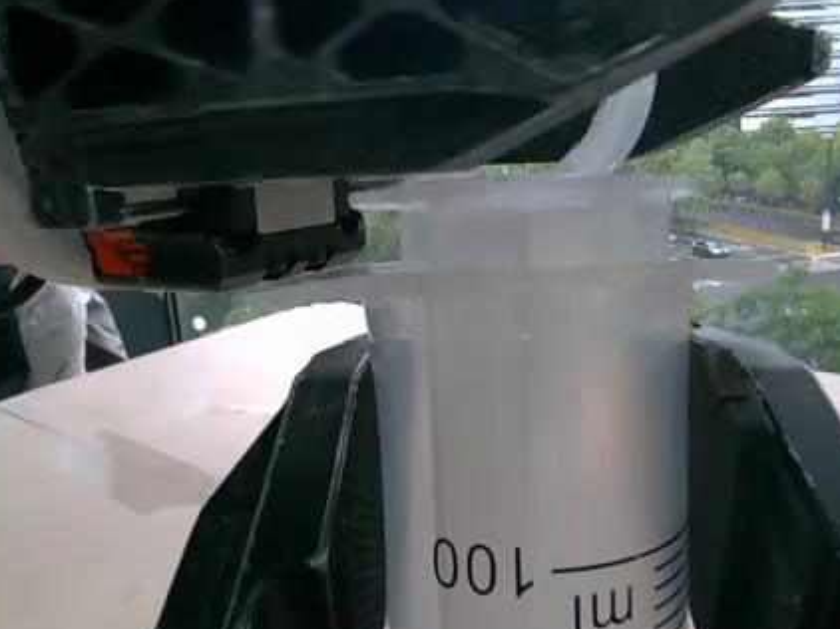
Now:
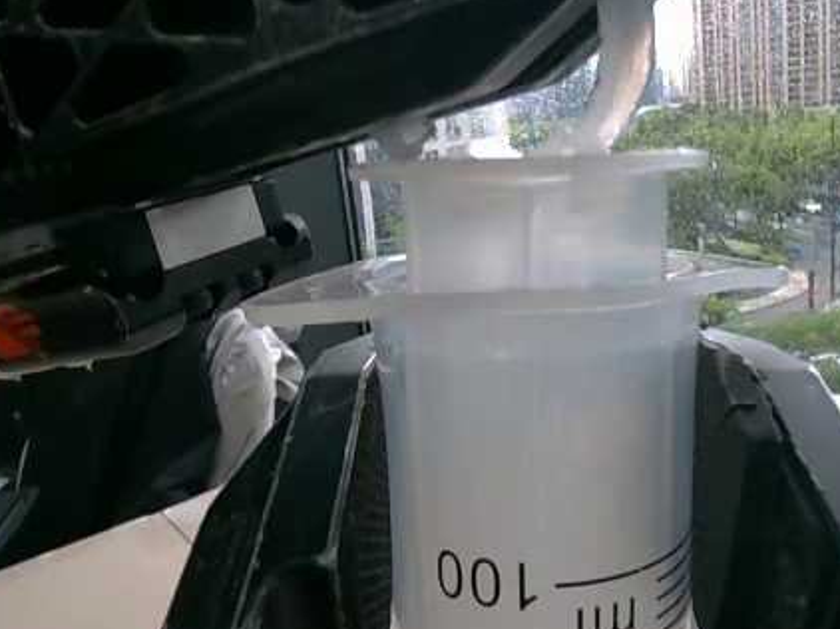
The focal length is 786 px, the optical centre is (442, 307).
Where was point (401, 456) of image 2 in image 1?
moved
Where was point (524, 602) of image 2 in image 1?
moved
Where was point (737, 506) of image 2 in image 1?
on the gripper
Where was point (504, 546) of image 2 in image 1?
moved
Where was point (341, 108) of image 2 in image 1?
moved
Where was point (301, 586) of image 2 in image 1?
on the gripper
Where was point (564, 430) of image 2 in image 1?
moved
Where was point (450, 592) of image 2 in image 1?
moved
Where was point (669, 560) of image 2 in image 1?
on the gripper
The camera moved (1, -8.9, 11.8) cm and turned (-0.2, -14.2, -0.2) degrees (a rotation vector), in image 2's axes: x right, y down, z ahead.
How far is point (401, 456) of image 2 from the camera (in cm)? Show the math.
Match in image 1: it moved, so can't triangulate
Depth by eye ≈ 8.4 cm
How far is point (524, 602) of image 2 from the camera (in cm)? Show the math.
Match in image 1: it moved, so can't triangulate
Depth by eye ≈ 7.9 cm
